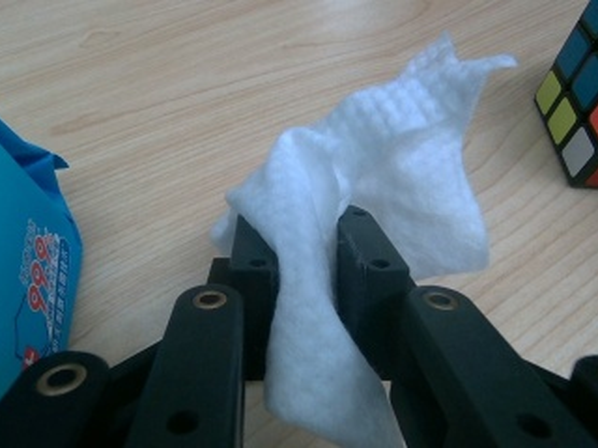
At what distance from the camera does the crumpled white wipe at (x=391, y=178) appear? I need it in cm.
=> 9.4
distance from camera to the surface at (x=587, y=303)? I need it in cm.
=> 14.0
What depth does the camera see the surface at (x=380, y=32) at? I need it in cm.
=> 21.9
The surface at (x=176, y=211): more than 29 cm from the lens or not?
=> nope
